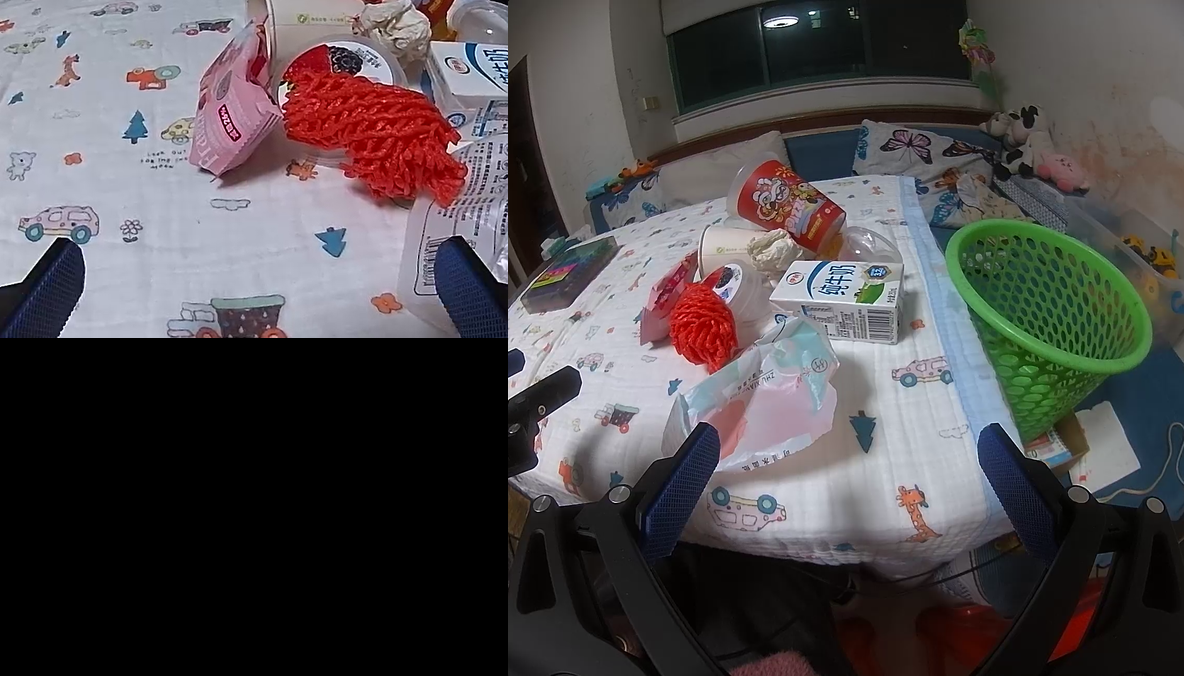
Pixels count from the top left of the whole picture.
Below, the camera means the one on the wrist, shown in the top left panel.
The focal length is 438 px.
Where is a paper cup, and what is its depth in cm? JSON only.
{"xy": [299, 17], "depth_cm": 30.1}
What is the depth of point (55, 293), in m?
0.089
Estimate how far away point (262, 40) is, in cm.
27.4
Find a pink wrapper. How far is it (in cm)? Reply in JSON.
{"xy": [232, 105], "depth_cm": 23.7}
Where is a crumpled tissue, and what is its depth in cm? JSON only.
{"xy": [399, 27], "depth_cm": 28.1}
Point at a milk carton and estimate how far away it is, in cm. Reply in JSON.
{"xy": [505, 81], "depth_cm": 25.3}
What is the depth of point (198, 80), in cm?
33.9
